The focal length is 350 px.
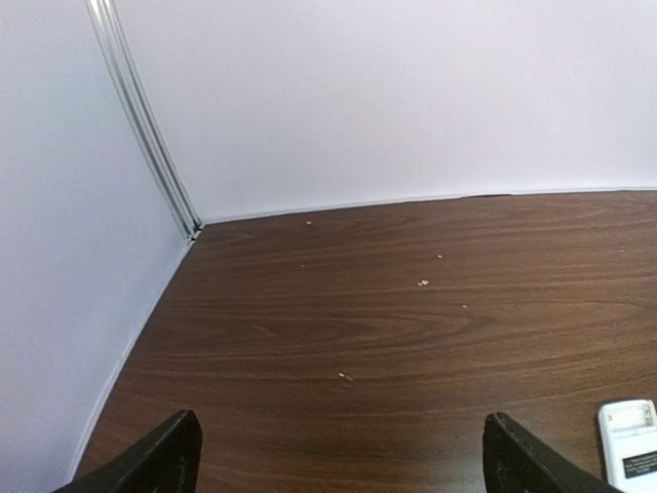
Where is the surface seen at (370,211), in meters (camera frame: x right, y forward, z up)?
(0.049, 0.516, 0.069)

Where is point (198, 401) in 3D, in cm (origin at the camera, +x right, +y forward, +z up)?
(-14.0, 30.9, -14.5)

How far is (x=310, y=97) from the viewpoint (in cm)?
45.6

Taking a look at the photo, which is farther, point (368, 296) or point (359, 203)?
point (359, 203)

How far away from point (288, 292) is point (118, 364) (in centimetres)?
24.7

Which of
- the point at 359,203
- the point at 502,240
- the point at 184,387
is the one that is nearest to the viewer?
the point at 184,387

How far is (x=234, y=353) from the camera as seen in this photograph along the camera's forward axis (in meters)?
0.350

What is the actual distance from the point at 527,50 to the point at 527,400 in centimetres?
43.2

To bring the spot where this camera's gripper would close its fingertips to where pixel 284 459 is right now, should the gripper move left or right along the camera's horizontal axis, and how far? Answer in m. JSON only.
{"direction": "left", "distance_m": 0.045}

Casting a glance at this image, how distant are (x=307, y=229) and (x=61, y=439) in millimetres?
436

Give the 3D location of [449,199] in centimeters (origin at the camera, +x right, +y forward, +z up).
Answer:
(16.9, 50.1, 8.6)

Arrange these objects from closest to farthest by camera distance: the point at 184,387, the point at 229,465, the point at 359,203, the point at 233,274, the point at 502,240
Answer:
1. the point at 229,465
2. the point at 184,387
3. the point at 502,240
4. the point at 233,274
5. the point at 359,203

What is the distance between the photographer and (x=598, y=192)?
0.445 meters

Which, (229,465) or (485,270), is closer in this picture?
(229,465)

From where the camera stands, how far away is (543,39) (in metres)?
0.351

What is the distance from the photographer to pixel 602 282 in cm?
31.7

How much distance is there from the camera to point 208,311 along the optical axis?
0.409m

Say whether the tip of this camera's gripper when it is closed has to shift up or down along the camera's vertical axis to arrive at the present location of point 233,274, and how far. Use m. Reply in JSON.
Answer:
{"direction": "up", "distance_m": 0.028}

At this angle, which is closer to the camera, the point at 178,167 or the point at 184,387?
the point at 184,387

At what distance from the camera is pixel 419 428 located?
253mm

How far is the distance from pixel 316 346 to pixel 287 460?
121 millimetres

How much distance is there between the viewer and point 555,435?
0.215 metres

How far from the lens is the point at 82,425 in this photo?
0.308 m

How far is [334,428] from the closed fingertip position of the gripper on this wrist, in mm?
197

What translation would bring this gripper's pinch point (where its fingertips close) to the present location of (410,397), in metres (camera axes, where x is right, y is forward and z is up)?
(0.062, 0.184, -0.069)

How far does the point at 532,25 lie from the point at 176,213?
0.650m

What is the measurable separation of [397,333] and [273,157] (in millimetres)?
339
